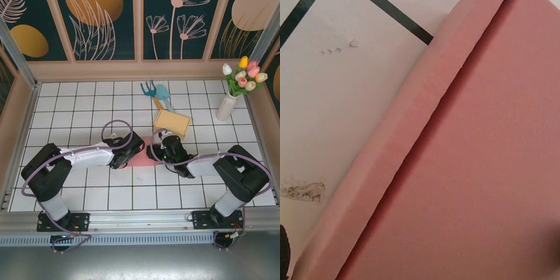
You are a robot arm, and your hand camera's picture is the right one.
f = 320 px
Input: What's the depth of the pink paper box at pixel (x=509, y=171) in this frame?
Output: About 8.9cm
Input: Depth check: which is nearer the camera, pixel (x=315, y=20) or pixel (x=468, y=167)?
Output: Pixel (x=468, y=167)
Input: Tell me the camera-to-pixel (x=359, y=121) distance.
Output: About 11.3cm
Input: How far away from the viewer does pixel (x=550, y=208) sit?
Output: About 9.4cm
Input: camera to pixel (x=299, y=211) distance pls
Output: About 11.1cm
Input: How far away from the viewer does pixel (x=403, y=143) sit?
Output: About 8.0cm
